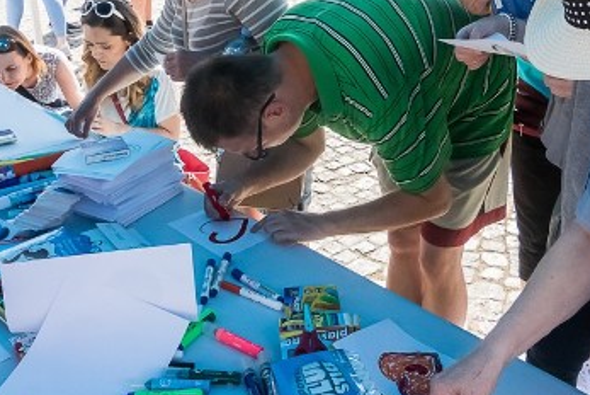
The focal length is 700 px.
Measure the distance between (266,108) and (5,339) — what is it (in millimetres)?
796

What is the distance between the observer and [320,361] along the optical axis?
127 centimetres

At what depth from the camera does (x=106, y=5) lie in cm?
353

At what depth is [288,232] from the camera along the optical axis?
185 centimetres

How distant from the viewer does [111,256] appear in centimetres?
149

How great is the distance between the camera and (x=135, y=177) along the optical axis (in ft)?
6.75

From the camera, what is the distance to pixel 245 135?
5.94 feet

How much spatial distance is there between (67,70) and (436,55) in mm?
2666

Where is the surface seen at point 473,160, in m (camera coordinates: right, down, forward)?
(0.57, -0.12, 2.25)

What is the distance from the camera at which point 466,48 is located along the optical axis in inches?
72.5

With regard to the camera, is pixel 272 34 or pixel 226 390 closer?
pixel 226 390

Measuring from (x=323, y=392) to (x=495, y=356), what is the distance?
30 centimetres

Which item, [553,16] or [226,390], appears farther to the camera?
[226,390]

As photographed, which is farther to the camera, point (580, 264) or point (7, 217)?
point (7, 217)

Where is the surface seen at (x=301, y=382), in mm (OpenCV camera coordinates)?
(11, 303, 1218)

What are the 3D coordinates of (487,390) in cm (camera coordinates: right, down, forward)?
(32, 31, 121)

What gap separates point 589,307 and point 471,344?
59cm

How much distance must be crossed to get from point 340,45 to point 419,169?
391mm

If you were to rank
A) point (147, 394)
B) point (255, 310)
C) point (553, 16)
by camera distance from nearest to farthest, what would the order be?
1. point (553, 16)
2. point (147, 394)
3. point (255, 310)

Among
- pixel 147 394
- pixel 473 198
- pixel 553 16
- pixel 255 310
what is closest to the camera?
pixel 553 16

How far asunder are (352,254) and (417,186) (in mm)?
1642

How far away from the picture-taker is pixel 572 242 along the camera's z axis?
1.32 metres

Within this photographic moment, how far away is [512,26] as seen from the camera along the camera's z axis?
1866mm
